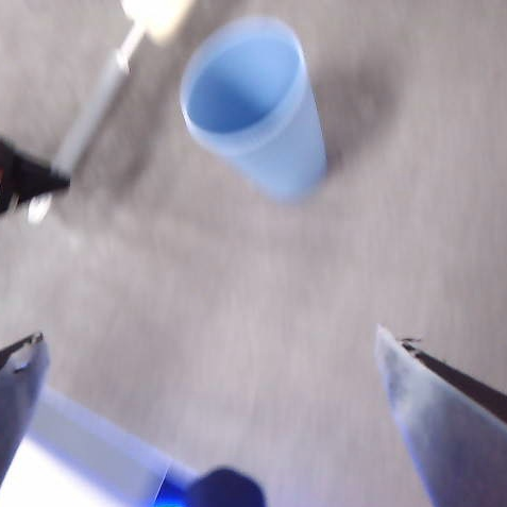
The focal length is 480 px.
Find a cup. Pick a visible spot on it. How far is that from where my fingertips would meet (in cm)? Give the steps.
Where the fingertips would meet: at (216, 346), depth ≈ 13.4 cm
Cup: at (247, 98), depth ≈ 35.5 cm
Ahead = object depth − fingertip depth = 35.5 − 13.4 = 22.1 cm
Right of the fingertips ≈ 2.3 cm
Down from the fingertips ≈ -14.1 cm
Distance = √(ahead² + right² + down²) = √(22.1² + 2.3² + (-14.1)²) = 26.3 cm
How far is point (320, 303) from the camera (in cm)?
34.2
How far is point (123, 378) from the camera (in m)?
0.394
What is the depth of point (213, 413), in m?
0.352
